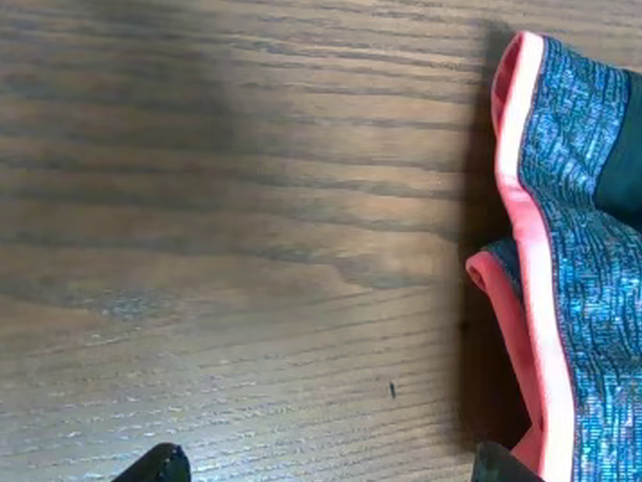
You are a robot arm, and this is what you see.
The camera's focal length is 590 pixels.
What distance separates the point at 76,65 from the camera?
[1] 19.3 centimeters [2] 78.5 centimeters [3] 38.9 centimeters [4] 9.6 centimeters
1
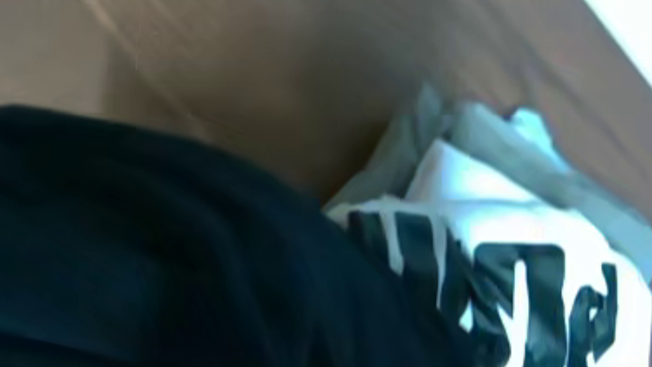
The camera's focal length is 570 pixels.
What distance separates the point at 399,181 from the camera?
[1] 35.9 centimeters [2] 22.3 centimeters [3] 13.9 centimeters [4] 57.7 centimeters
1
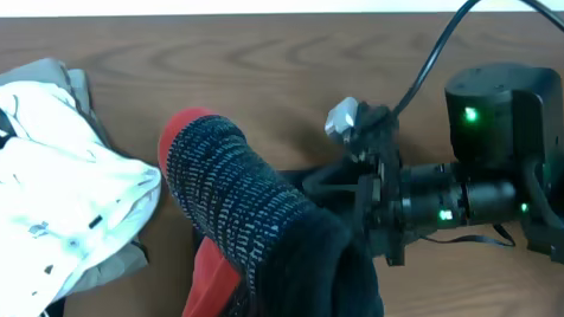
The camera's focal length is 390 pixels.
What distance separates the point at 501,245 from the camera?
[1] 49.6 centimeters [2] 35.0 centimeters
1
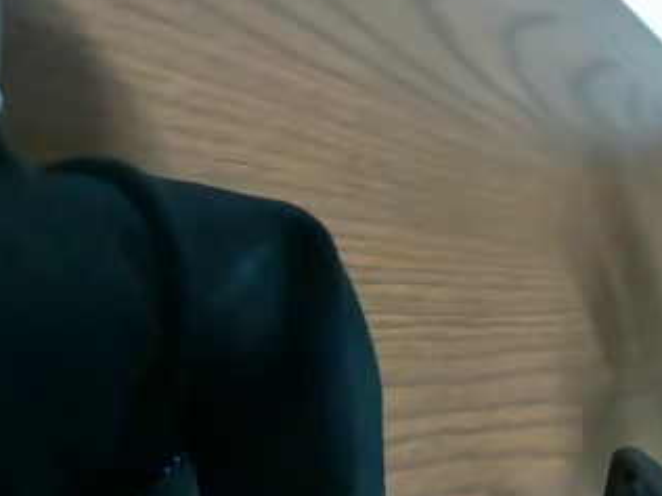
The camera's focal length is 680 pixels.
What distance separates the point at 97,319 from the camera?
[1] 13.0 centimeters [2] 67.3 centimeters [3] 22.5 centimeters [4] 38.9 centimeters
1
